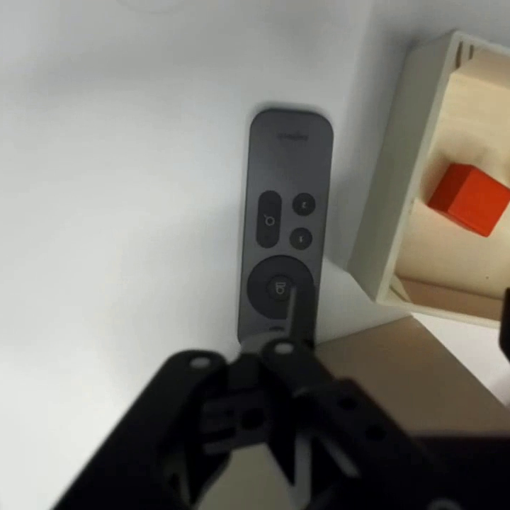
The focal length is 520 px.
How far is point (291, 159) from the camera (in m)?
0.290
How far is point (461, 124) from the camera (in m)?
0.303
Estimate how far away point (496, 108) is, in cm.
30.4
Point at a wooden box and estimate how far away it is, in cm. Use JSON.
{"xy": [496, 108], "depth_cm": 30.4}
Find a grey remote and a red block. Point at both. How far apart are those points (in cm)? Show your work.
Grey remote: pixel (291, 135), depth ≈ 28.7 cm
Red block: pixel (470, 199), depth ≈ 28.4 cm
Offset in the image plane ≈ 10.4 cm
Depth offset = 28.7 - 28.4 = 0.3 cm
Total distance = √(offset in the image plane² + depth offset²) = √(10.4² + 0.3²) = 10.4 cm
